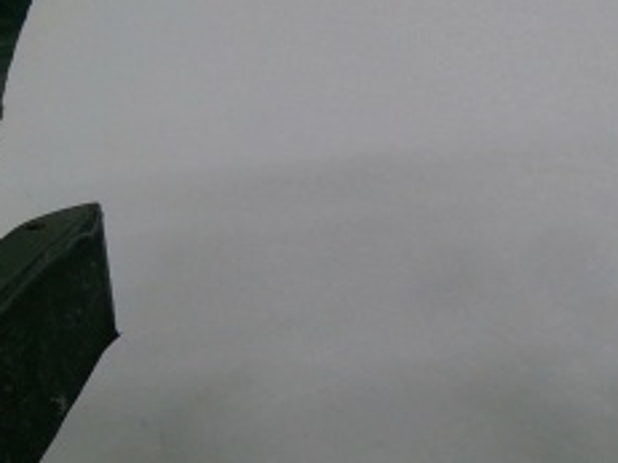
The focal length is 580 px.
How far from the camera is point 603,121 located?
0.186m

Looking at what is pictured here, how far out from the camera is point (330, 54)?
0.711 feet

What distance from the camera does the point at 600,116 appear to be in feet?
0.615

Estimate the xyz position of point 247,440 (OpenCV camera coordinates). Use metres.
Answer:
(-0.014, 0.049, 0.138)

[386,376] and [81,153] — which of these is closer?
[386,376]

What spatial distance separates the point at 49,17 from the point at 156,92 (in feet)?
0.245

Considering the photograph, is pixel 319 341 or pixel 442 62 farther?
pixel 442 62

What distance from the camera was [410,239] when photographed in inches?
6.57

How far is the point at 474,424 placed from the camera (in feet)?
0.442

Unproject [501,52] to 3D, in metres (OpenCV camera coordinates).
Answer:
(0.070, -0.065, 0.209)

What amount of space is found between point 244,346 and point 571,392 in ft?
0.264

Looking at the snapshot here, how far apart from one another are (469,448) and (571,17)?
16.9 centimetres

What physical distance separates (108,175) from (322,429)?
0.109 m

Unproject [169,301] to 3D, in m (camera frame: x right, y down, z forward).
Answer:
(-0.038, 0.019, 0.161)

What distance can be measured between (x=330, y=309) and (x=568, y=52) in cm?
13.2

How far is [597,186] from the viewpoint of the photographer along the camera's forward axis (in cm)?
17.1

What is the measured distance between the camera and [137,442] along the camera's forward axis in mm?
140

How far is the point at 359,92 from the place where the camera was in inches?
8.02

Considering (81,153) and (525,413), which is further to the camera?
(81,153)

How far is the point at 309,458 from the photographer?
13.4 centimetres

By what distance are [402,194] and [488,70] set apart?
0.064 meters
